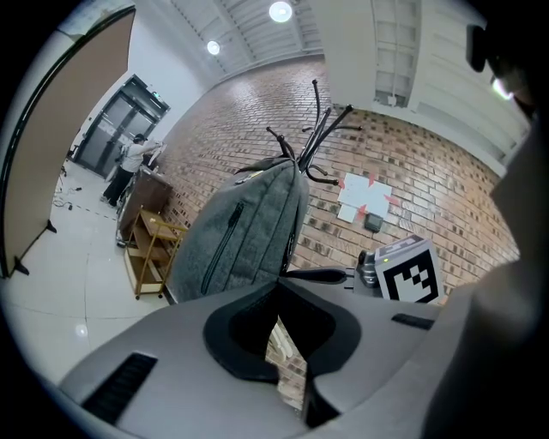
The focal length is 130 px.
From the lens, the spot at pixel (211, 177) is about 46.6 inches away.
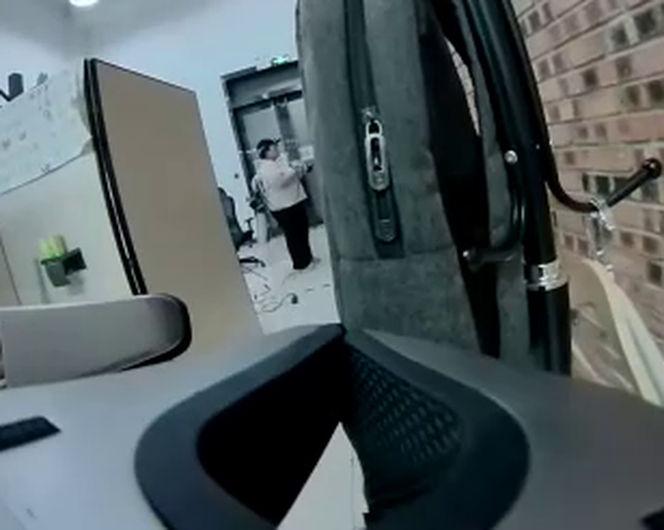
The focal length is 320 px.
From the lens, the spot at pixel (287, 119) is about 182.2 inches away.
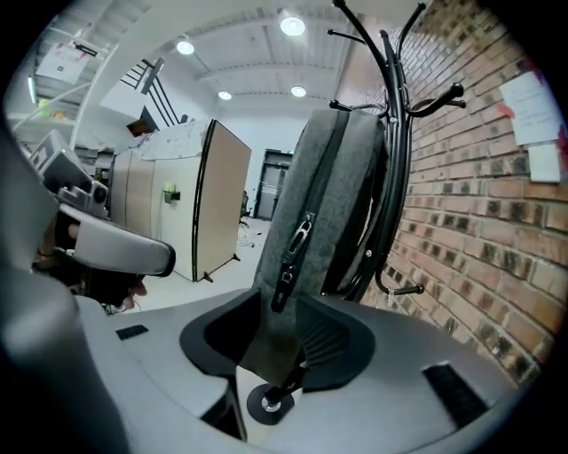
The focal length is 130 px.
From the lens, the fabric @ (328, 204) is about 4.0 inches away.
